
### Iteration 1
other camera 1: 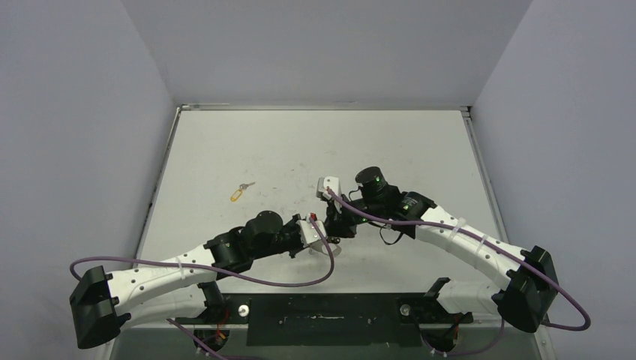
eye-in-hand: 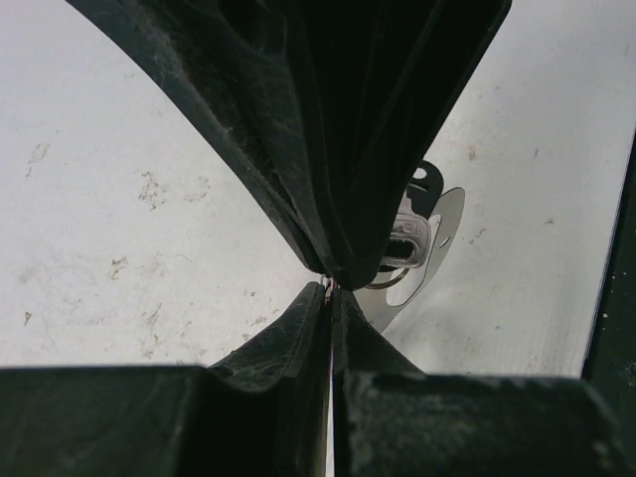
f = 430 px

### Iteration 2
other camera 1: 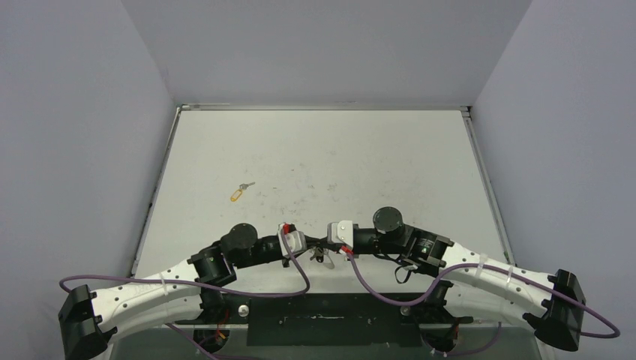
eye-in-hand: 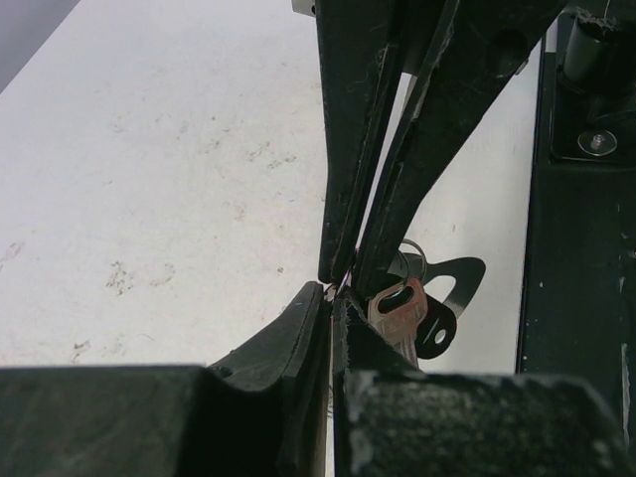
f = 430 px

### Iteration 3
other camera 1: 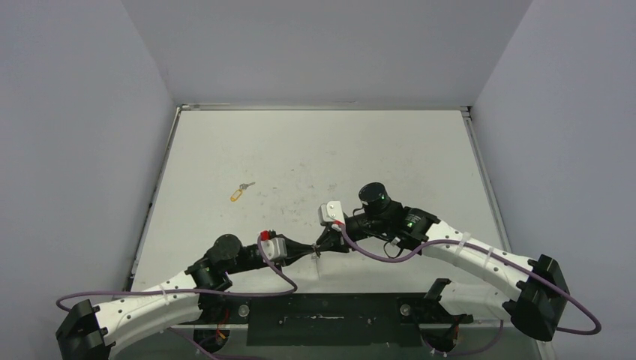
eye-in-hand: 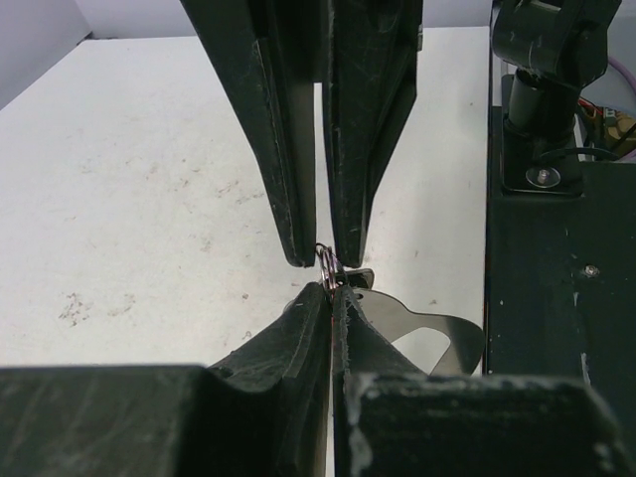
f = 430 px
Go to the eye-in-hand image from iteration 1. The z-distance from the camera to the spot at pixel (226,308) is 33 centimetres.
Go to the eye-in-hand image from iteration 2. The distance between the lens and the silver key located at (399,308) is 14 centimetres.
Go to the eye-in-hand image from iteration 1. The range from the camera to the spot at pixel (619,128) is 27 centimetres.
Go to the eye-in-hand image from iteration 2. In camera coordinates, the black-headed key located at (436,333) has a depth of 16 centimetres.
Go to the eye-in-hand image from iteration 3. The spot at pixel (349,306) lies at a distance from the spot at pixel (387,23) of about 8 centimetres.
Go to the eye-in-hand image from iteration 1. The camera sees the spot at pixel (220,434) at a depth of 4 centimetres.
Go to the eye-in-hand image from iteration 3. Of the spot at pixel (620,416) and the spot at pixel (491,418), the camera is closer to the spot at pixel (491,418).
